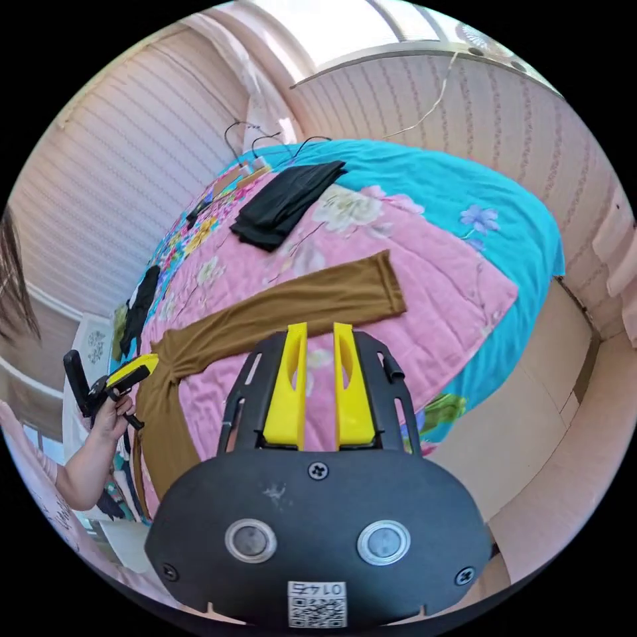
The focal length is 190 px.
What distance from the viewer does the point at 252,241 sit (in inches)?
15.49

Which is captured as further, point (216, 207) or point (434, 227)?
point (216, 207)

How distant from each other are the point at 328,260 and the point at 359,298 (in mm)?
88

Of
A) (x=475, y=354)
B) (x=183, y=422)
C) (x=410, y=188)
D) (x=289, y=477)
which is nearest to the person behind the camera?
(x=289, y=477)

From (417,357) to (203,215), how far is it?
1.063 m

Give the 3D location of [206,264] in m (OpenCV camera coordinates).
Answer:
(-0.340, -0.179, 0.480)

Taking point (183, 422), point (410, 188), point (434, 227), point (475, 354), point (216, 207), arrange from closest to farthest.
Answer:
point (475, 354) < point (434, 227) < point (410, 188) < point (183, 422) < point (216, 207)

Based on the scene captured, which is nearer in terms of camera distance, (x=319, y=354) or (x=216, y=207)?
(x=319, y=354)

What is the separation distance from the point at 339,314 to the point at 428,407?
0.154 m

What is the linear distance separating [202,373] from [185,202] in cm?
161.8

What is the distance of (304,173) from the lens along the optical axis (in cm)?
40.1

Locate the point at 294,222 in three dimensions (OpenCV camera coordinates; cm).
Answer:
(-5.4, -21.4, 35.5)

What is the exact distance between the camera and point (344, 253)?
0.890ft

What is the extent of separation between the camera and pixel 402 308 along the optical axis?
204 mm

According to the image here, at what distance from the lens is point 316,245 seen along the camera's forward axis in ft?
0.994

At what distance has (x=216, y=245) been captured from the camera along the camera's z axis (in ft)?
1.632

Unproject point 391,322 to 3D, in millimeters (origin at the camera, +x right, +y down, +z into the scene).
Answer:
(82, -3, 205)

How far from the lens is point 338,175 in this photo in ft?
1.179

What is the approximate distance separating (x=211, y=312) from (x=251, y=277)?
5.18 inches

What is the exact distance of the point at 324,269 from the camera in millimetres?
274

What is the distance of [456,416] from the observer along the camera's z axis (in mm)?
164

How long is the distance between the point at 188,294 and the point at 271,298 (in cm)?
36.1

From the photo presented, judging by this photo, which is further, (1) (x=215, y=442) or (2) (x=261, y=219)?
(2) (x=261, y=219)
